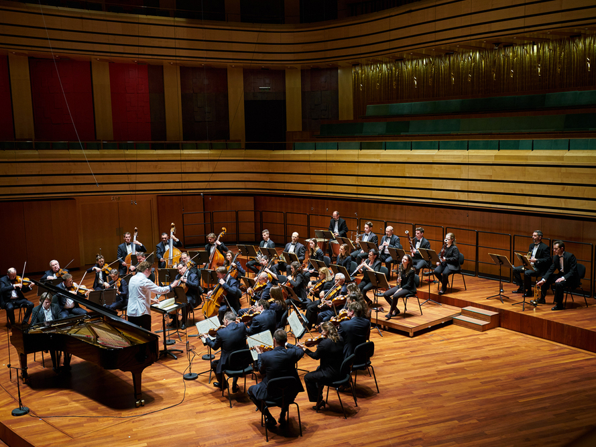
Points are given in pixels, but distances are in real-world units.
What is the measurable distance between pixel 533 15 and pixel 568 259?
617cm

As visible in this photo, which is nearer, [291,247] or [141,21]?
[291,247]

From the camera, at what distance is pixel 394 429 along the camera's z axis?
6.08m

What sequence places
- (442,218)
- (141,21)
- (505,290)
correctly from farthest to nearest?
(141,21) → (442,218) → (505,290)

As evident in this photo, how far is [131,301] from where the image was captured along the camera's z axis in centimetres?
801

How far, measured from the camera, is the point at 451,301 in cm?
1029

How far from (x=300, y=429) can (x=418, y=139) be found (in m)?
9.31

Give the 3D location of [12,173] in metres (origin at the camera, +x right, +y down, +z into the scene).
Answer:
(-7.51, -1.30, 13.40)

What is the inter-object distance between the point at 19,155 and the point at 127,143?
3.18m

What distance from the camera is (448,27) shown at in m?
13.6

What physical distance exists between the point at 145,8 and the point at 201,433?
544 inches

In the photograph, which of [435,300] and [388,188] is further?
[388,188]

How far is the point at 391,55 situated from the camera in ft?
50.4

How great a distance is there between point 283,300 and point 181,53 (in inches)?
429

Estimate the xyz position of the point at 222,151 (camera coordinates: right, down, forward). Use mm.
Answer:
(-2322, -2217, 15933)

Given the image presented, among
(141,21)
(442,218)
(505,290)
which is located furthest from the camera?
(141,21)

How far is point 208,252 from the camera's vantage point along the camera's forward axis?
36.7 ft

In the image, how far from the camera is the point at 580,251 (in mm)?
10411

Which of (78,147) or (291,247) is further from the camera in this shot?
(78,147)

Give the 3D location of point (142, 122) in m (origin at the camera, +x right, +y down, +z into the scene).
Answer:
(-5.04, -3.28, 16.63)

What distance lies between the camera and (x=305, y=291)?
9664mm

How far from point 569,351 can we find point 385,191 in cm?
638

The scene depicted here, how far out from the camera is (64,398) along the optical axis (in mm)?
7072
